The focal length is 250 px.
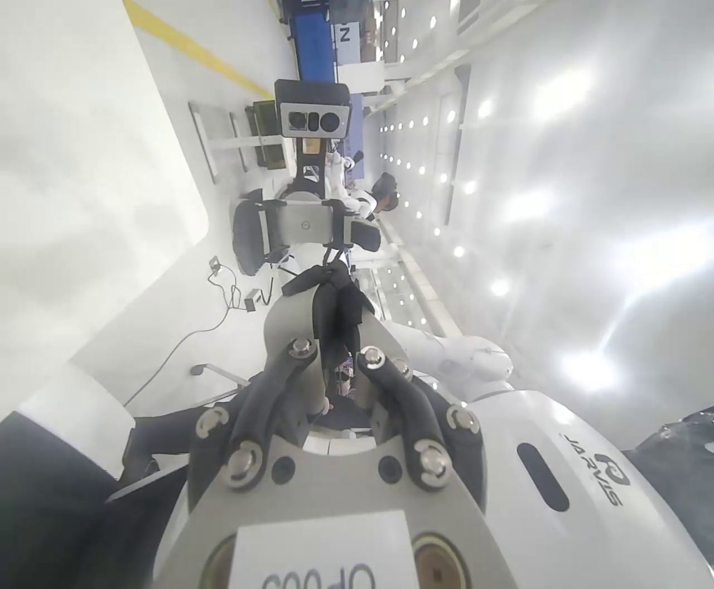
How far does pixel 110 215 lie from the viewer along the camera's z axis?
1.115ft

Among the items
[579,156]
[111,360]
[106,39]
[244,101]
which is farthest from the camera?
[579,156]

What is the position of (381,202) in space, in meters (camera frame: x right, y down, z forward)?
(0.359, -0.860, 2.366)

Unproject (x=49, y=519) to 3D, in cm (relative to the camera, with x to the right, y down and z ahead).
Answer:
(-54.2, 41.8, 45.8)

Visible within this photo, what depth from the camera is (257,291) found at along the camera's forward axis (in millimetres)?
2404

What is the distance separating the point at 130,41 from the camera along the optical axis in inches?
15.51

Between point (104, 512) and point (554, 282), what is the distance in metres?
4.834

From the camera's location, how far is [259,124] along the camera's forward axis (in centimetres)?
263.8

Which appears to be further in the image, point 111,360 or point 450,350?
point 111,360

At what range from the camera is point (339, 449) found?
0.384 meters

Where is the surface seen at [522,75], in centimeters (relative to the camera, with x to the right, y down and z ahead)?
(275.1, -332.5, 381.4)

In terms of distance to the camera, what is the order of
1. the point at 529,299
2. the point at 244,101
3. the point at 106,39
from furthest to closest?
the point at 529,299
the point at 244,101
the point at 106,39

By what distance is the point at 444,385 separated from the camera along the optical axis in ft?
1.760

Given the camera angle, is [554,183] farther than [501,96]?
No

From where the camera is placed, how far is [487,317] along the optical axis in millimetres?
4979

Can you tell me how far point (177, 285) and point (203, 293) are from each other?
244 millimetres

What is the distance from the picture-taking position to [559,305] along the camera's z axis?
3654 mm

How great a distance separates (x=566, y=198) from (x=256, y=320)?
14.212ft

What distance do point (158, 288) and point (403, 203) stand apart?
675.0 cm

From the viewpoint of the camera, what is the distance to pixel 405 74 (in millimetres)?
5761

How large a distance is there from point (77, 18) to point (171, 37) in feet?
6.223

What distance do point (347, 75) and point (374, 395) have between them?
7.051 meters

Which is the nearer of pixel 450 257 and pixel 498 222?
pixel 498 222
